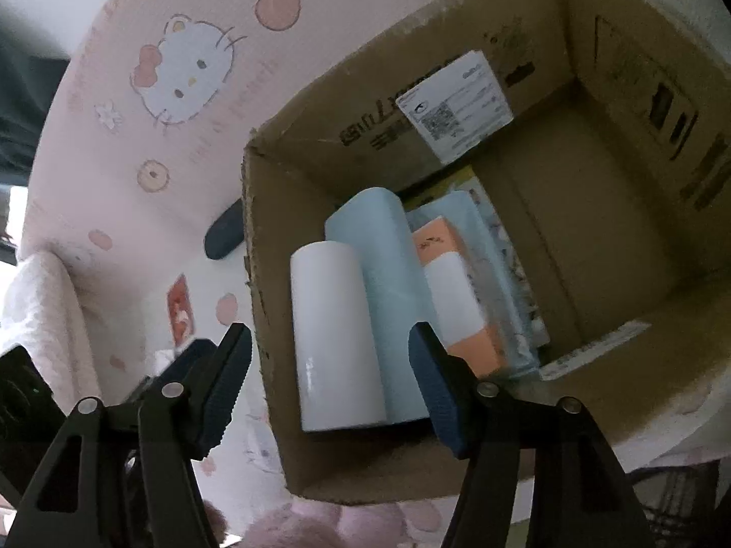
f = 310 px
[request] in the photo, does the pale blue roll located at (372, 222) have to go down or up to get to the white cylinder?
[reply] down
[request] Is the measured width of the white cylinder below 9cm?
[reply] Yes.
